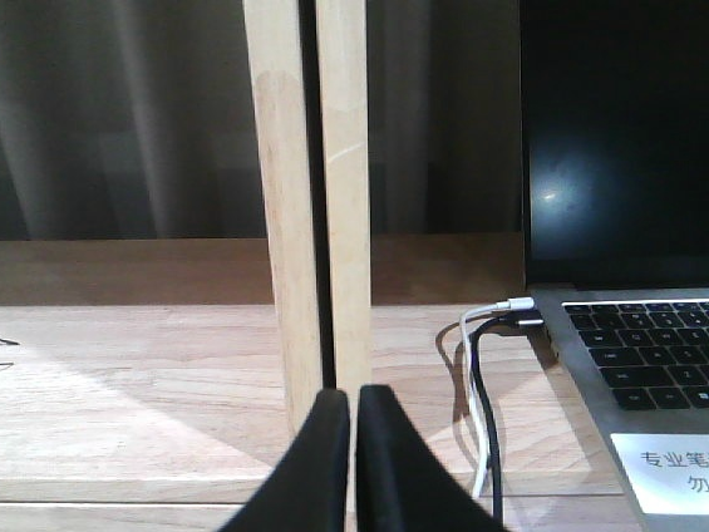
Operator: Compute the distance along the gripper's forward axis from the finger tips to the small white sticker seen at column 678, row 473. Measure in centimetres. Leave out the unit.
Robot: 14.4
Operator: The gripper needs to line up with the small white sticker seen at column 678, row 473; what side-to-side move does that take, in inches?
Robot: right by 6.3
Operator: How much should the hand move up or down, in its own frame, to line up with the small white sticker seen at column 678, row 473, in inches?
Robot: down by 5.1
